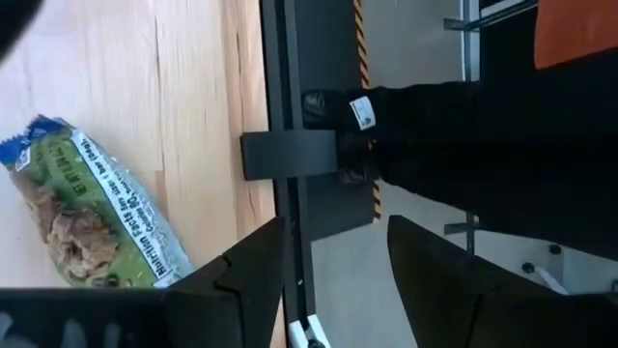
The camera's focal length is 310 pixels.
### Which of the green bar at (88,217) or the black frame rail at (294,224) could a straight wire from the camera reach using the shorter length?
the green bar

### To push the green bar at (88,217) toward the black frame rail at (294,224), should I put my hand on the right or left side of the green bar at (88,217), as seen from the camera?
left

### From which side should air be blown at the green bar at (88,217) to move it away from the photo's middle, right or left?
right

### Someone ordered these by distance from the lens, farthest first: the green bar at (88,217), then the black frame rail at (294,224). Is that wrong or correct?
wrong

